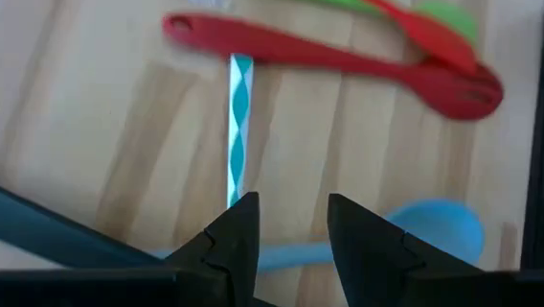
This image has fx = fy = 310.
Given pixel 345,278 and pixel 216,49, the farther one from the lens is pixel 216,49.
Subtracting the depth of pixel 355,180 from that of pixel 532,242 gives 3.9 centimeters.
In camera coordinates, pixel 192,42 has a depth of 18.8 centimeters.
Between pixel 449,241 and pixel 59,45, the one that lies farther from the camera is pixel 449,241.
